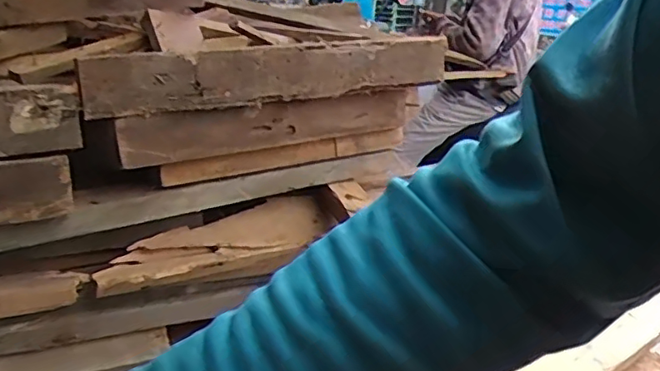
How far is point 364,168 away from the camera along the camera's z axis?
110.2 cm

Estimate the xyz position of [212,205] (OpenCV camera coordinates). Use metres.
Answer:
(-0.187, 0.033, 0.950)

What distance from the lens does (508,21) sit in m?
2.348

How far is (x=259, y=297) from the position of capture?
0.259 m

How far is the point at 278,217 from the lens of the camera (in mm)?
1033

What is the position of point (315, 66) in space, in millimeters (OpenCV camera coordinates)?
(-23, -189, 942)

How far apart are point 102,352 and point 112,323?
0.151ft

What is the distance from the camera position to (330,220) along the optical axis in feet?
3.563

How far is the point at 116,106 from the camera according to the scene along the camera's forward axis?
2.610ft

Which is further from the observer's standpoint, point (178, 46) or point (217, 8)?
point (217, 8)

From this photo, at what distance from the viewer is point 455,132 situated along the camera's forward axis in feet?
8.587

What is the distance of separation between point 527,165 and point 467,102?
2.382 m

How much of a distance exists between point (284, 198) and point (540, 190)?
0.816 metres

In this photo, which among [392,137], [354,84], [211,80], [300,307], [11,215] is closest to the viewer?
[300,307]

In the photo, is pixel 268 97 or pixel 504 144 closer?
pixel 504 144

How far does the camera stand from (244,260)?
972 mm

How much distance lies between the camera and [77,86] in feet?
2.535

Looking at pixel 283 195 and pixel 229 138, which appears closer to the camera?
pixel 229 138

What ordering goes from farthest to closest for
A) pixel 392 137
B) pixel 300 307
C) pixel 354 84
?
1. pixel 392 137
2. pixel 354 84
3. pixel 300 307

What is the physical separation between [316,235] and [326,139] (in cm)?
17.7

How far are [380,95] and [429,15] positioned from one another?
1791mm

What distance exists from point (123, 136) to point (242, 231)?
10.21 inches

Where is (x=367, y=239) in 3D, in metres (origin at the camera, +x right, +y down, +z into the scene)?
(0.016, 0.024, 0.260)
